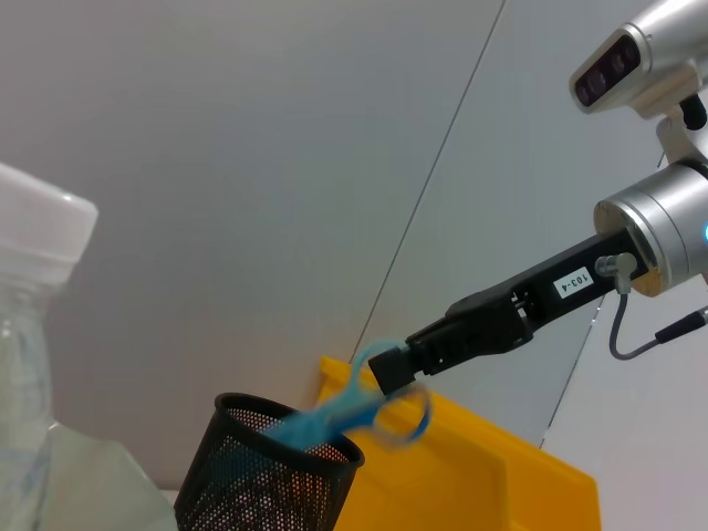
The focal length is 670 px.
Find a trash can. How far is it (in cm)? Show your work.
Position in the image: (247, 483)
Endpoints: (195, 453), (340, 510)
Span in the image = √((340 − 195)² + (510 − 453)²) = 156 px
Real span ≈ 7.6 cm
Distance from the camera = focal length × real span / span in the image = 670 × 7.6 / 156 = 32.6 cm
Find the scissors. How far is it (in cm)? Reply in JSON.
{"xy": [295, 431], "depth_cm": 37.3}
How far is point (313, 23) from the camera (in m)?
0.461
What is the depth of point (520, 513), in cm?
53.3
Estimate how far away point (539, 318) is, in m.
0.364
